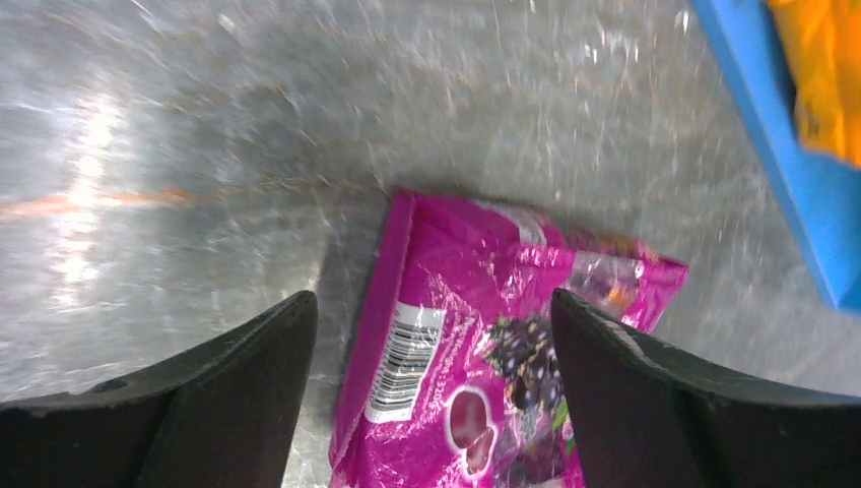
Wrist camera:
The purple candy bag at (453, 412) sits 5.8 centimetres from the gripper's fingertips.
The tucked orange bag at (817, 22) lies roughly 26.6 centimetres from the fingertips.
